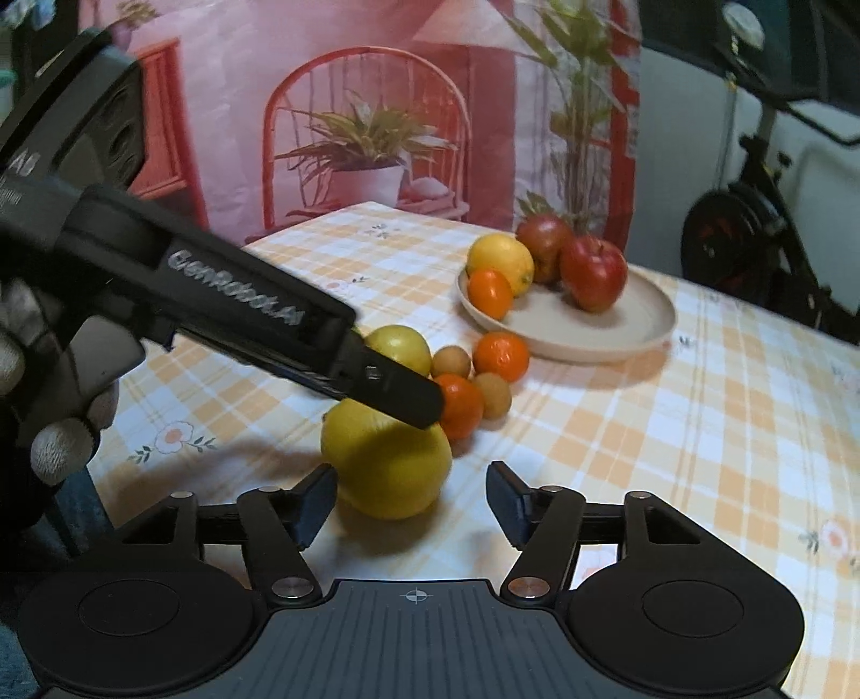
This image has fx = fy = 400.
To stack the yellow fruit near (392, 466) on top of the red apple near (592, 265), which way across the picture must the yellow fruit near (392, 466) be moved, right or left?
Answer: right
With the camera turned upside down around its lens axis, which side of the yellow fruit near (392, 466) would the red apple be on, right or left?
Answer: left
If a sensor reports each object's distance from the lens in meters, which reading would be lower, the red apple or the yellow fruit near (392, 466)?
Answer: the yellow fruit
